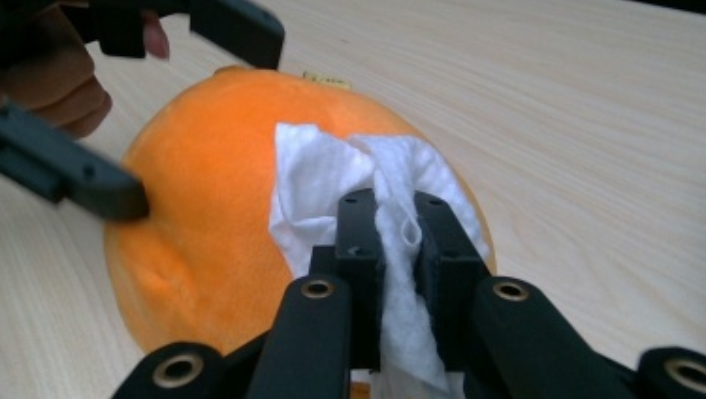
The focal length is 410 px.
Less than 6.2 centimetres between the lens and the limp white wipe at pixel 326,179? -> No
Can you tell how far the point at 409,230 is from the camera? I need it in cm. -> 9.3 centimetres
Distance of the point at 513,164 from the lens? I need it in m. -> 0.261 metres
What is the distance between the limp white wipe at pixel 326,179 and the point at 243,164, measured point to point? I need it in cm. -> 2.2 centimetres
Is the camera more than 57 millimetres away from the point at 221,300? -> Yes
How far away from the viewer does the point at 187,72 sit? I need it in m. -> 0.381 metres
